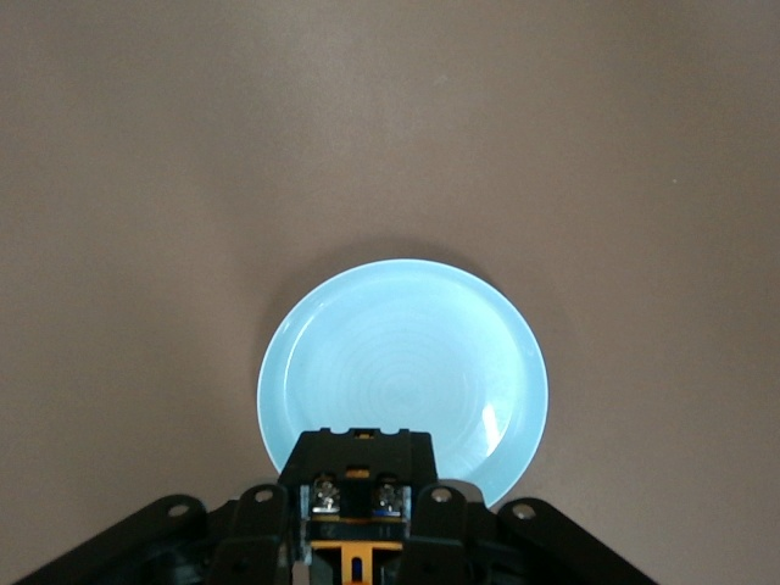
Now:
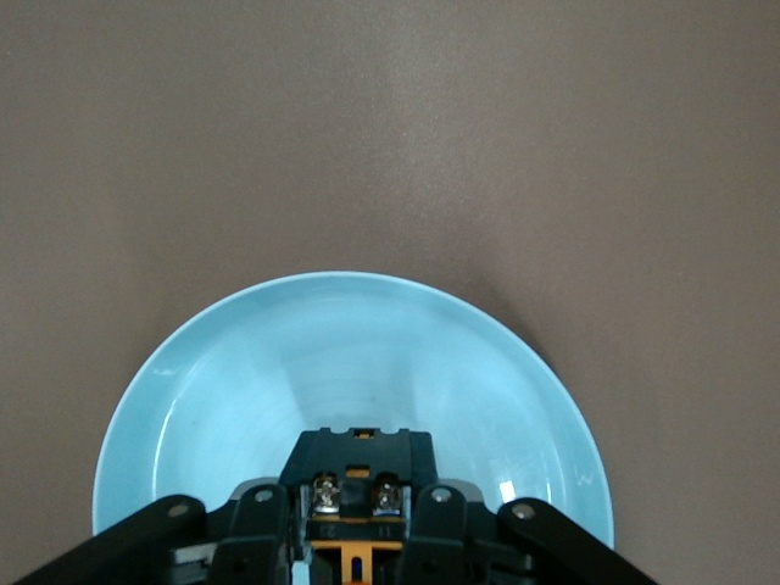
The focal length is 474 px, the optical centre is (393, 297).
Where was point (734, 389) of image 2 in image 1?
[600, 287]
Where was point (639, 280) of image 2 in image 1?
[542, 236]
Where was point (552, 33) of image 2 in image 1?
[474, 101]
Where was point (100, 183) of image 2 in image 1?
[214, 230]
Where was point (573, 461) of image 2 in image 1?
[520, 341]
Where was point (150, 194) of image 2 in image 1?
[248, 231]
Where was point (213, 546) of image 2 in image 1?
on the gripper
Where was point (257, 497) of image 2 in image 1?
on the gripper
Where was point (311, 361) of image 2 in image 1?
[366, 314]
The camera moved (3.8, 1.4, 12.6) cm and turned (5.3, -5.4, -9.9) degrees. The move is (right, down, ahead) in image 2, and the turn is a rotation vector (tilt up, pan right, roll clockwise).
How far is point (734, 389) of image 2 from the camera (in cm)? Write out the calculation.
Same point in image 1: (600, 287)
Lens distortion: small
Without the rotation = (600, 287) rotated by (-5.3, 5.4, 9.9) degrees = (652, 373)
Shift in x = 652 - 734 = -82 px
Pixels from centre = 652 - 393 = 259 px
Depth = (focal length * move right - pixels from centre * move ahead) / shift = (474 * 3.8 - 259 * 12.6) / (-82) = (1801.2 - 3263.4) / (-82) = -1462.2 / (-82) = 17.8 cm
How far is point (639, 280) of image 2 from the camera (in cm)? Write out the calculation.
Same point in image 1: (542, 236)
Lens distortion: small
Without the rotation = (542, 236) rotated by (-5.3, 5.4, 9.9) degrees = (596, 310)
Shift in x = 596 - 639 = -43 px
Pixels from centre = 596 - 393 = 203 px
Depth = (focal length * move right - pixels from centre * move ahead) / shift = (474 * 3.8 - 203 * 12.6) / (-43) = (1801.2 - 2557.8) / (-43) = -756.6 / (-43) = 17.6 cm
